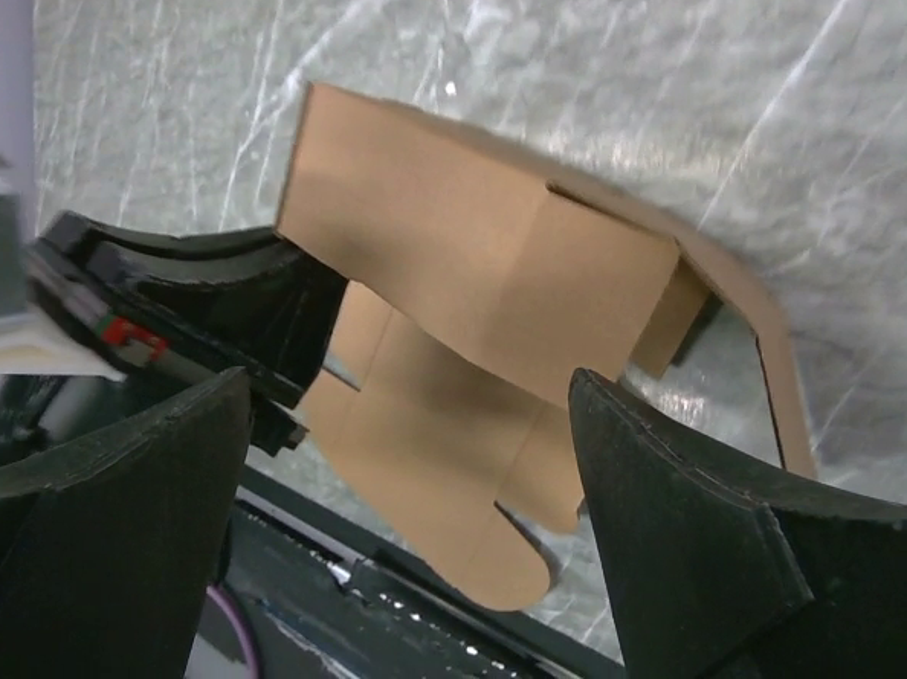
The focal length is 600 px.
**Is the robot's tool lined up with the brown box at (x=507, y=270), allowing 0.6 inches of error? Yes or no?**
No.

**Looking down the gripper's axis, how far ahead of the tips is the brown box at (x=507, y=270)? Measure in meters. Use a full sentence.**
The forward distance from the fingertips along the gripper's pointing direction to the brown box at (x=507, y=270) is 0.039 meters.

